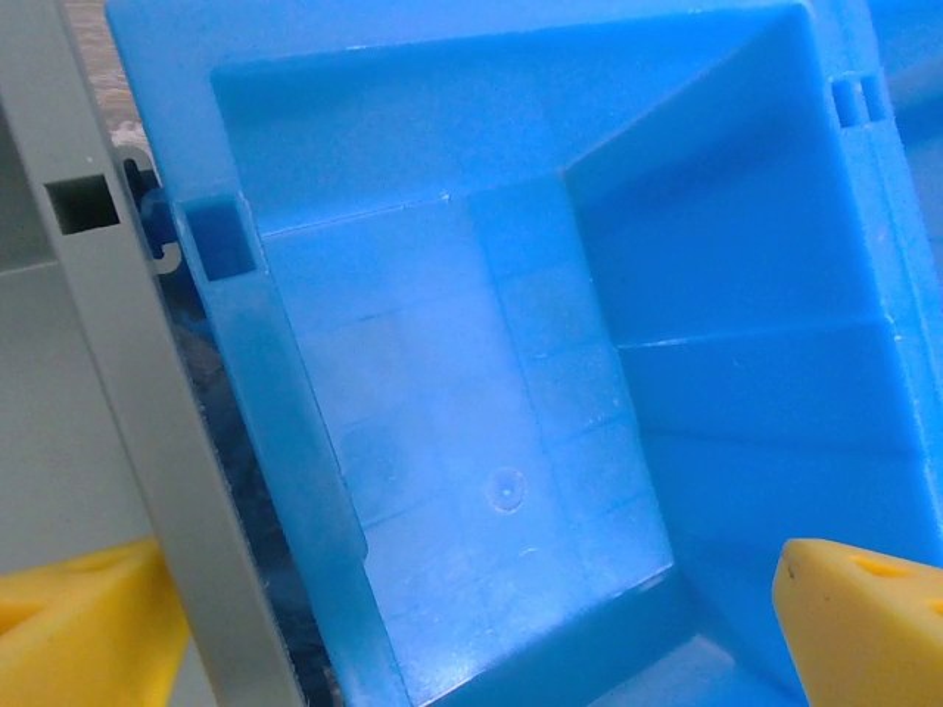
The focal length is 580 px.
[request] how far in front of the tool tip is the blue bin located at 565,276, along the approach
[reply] Around 15.2 cm.
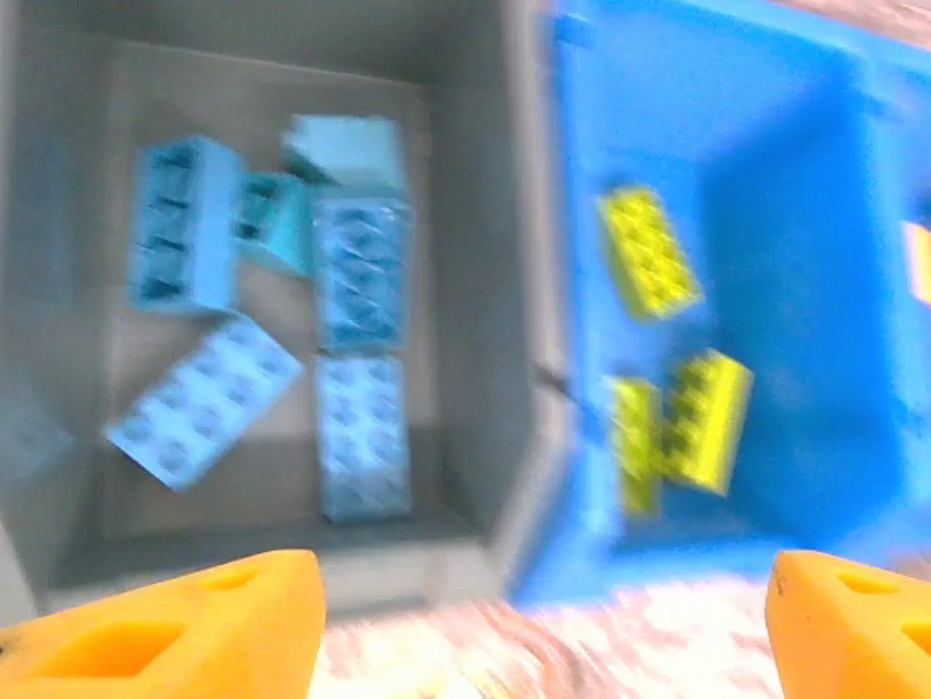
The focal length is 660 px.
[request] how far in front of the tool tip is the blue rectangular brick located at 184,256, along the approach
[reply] Around 16.3 cm.
